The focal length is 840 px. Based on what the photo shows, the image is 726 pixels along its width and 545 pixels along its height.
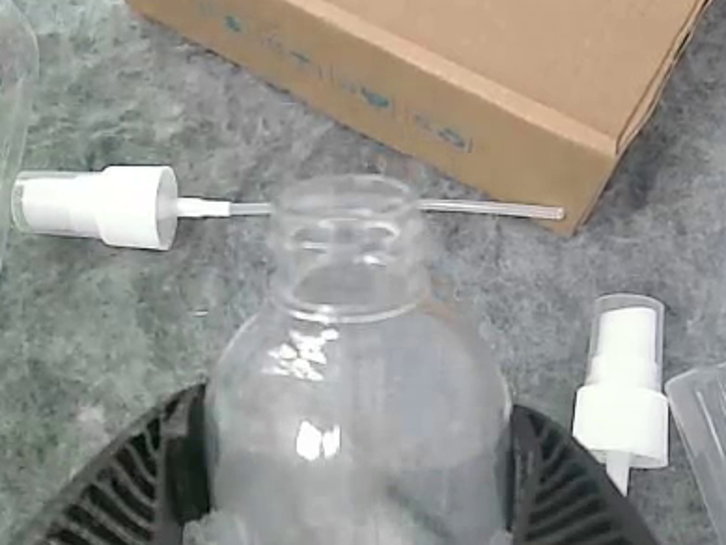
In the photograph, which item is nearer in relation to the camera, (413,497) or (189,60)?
(413,497)

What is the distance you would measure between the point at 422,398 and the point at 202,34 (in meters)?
0.171

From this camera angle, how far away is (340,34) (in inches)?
8.08

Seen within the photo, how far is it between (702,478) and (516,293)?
69 mm

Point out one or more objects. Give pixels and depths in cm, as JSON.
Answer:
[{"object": "open bottle", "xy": [351, 381], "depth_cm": 11.4}]

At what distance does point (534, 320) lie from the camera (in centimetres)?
23.6

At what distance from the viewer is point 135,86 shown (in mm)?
263

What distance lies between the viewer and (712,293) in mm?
237

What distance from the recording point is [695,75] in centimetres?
25.7

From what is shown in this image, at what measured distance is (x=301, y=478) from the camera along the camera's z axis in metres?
0.113

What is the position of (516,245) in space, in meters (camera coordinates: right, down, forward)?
(0.044, -0.008, 0.242)

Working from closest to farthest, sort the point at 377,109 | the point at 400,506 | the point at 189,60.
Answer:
the point at 400,506 → the point at 377,109 → the point at 189,60

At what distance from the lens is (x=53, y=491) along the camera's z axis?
0.225 metres

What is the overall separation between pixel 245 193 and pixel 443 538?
0.506ft

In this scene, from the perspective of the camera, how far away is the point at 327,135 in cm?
25.5

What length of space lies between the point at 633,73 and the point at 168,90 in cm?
14.2

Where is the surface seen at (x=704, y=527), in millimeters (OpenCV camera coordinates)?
(89, 67, 220)

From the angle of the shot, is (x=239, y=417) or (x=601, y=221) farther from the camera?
(x=601, y=221)
